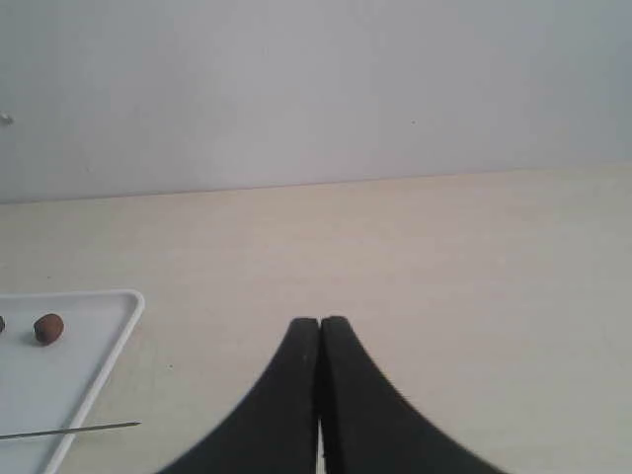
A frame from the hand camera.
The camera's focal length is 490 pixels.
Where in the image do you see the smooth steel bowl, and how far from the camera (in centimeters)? not in the image
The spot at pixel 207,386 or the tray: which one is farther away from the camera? the tray
